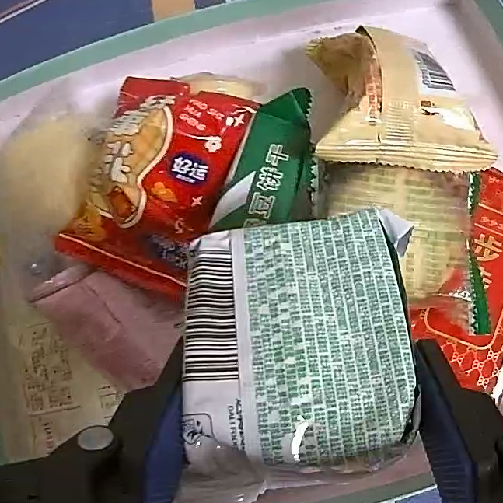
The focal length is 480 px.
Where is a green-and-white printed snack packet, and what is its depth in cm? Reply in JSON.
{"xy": [308, 336], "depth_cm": 10.0}
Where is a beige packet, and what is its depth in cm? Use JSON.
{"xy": [396, 110], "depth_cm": 15.9}
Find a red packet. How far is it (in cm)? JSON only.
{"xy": [152, 169], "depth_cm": 16.6}
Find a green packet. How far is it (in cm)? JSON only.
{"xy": [269, 169], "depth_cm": 17.5}
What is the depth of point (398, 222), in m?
0.139
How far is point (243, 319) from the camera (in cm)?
10.3
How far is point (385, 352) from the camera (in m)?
0.097
